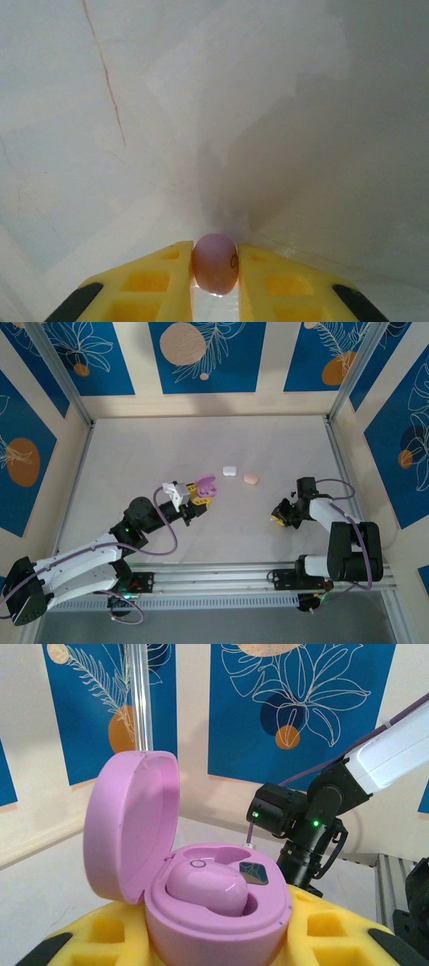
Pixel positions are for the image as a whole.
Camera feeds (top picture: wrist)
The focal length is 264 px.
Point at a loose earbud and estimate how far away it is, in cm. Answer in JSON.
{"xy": [214, 264], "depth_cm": 8.0}
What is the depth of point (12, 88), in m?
0.12
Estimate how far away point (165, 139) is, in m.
0.09
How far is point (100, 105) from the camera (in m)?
0.10
